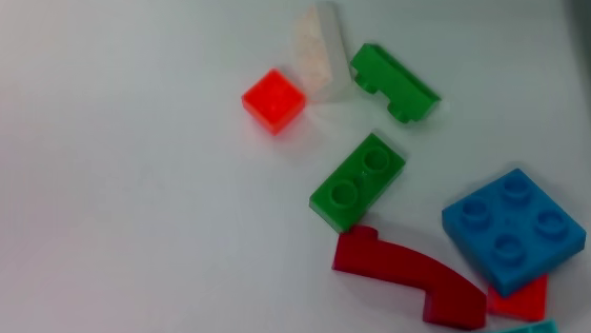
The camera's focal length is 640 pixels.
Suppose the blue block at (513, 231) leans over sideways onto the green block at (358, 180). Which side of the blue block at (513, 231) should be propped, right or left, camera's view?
Left
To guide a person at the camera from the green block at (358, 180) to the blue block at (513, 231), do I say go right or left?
Right
